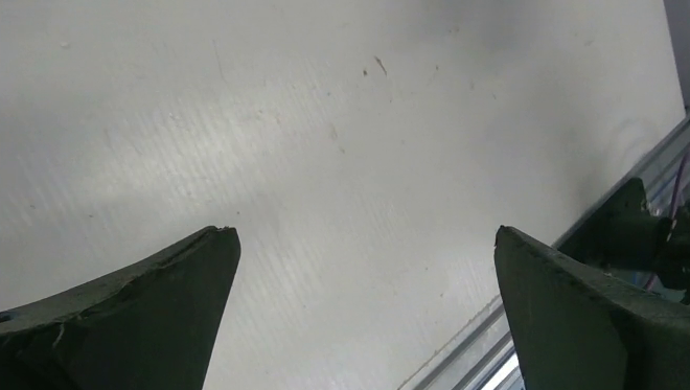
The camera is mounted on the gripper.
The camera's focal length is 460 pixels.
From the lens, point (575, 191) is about 48 cm away.
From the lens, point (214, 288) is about 14 cm away.
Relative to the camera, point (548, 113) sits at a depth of 45 cm.
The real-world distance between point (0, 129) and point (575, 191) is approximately 49 cm.
